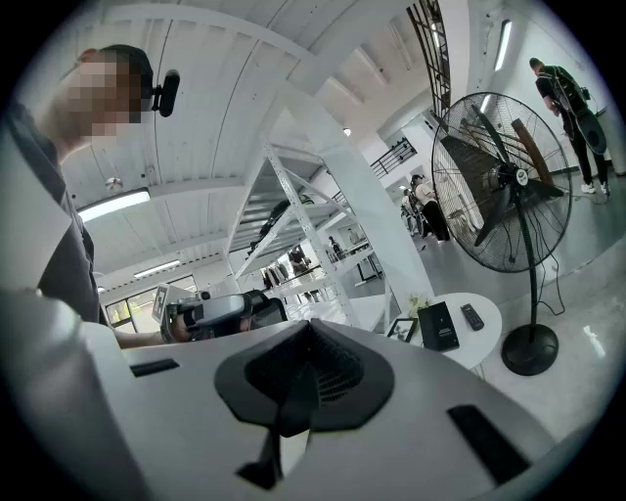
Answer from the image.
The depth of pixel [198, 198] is 2.19 m.
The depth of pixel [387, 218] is 0.89 m.
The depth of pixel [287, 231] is 1.24 m.
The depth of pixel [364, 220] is 1.00 m.
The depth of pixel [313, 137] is 1.09 m.
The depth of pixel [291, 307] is 2.16 m.
